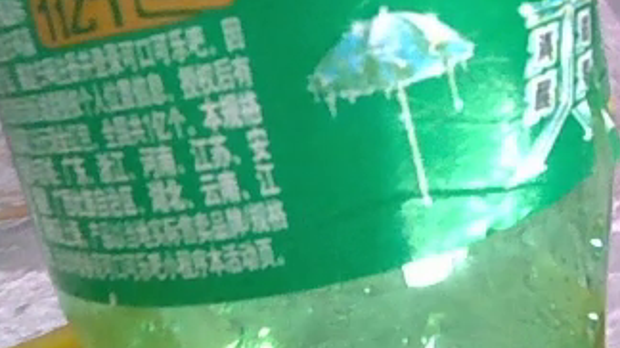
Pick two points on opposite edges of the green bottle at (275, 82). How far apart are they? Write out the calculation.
Actual span ~ 5.1 cm
Edge pixels: (2, 121), (597, 38)
Apparent span = sqrt((597 - 2)**2 + (121 - 38)**2) = 601 px
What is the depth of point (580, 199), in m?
0.065
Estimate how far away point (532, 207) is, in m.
0.060
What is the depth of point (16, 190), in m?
0.229
